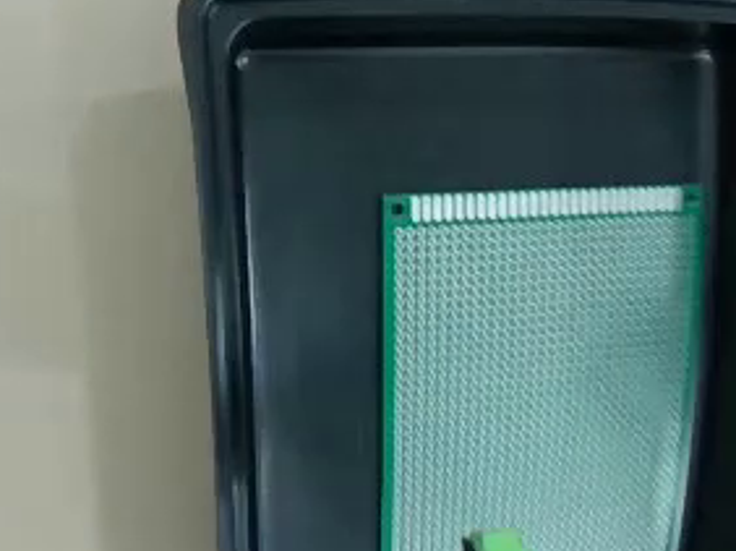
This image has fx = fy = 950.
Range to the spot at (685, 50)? Approximately 0.211 meters.
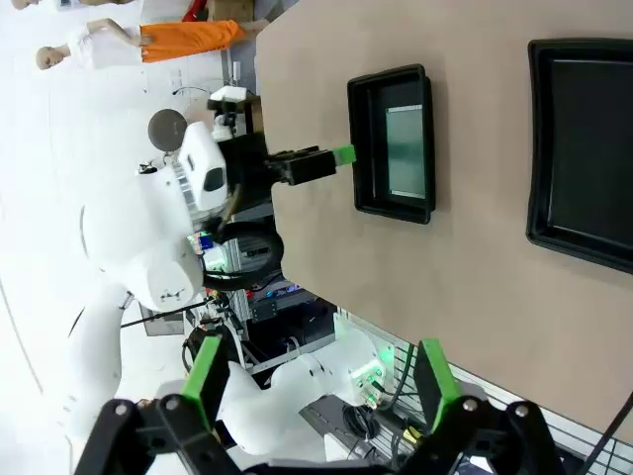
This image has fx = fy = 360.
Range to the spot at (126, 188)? Approximately 0.332 meters.
